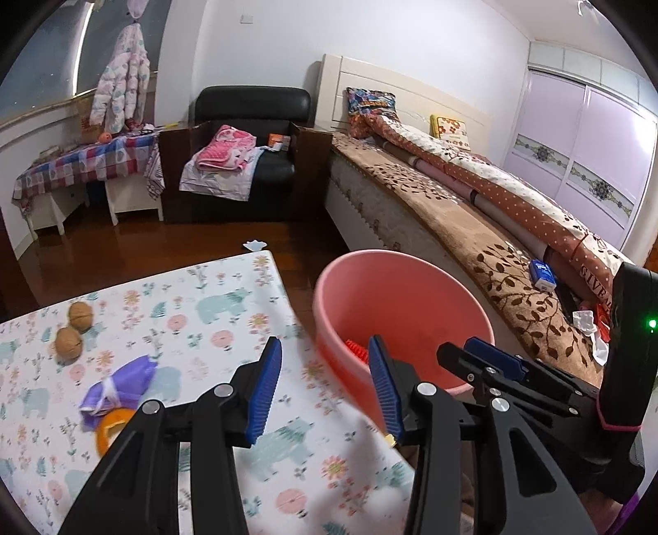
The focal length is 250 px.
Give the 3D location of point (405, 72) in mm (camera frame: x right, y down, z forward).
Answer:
(621, -1634, 1437)

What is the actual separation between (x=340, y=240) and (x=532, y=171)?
2445mm

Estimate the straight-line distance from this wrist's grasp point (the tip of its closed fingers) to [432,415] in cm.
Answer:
7.4

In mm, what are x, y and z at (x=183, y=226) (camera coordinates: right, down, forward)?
(-804, -294, 1243)

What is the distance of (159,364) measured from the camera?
198 mm

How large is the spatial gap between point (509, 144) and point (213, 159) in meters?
2.993

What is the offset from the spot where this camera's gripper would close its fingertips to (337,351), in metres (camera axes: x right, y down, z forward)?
(0.010, 0.027, 0.082)

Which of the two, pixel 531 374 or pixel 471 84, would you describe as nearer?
pixel 531 374

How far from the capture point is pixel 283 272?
3.594 feet

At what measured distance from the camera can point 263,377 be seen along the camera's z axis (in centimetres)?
9.0

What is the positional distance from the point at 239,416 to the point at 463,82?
2675 mm

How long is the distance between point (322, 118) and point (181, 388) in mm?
1862

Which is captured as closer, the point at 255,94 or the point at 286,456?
the point at 286,456

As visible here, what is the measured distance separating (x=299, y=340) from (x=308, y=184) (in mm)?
1190

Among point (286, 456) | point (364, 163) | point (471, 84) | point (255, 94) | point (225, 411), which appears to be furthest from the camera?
point (471, 84)

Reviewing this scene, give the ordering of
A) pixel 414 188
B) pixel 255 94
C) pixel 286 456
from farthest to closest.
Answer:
pixel 255 94, pixel 414 188, pixel 286 456

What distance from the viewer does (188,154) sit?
1018 mm

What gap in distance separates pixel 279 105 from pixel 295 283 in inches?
49.08

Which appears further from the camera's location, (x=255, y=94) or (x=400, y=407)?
(x=255, y=94)

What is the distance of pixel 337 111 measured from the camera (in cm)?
154.6

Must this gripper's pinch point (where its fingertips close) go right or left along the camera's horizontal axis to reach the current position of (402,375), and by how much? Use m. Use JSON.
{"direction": "right", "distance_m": 0.029}

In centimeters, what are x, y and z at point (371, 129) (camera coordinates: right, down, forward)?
(27.8, -93.6, 137.5)

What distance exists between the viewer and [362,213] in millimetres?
975

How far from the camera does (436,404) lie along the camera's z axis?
0.068 metres

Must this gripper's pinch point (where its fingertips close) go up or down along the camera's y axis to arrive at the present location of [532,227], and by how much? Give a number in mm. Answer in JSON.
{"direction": "up", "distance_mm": 172}

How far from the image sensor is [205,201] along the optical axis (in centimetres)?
119.3

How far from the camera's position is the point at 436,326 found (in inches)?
14.26
